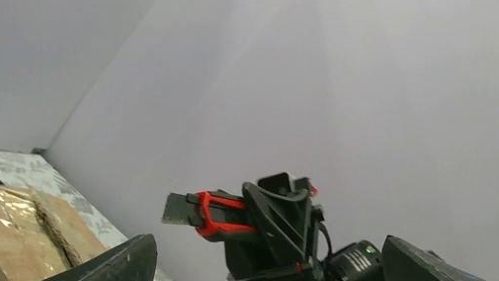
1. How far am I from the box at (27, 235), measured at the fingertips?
approx 22.4 cm
